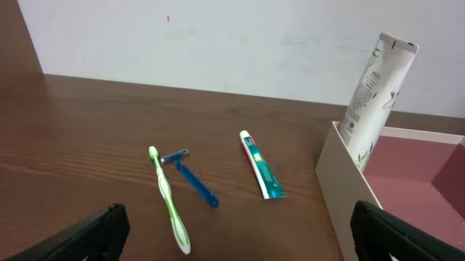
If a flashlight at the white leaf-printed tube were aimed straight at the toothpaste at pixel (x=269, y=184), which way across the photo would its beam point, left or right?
left
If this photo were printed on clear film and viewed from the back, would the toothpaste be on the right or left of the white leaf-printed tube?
right
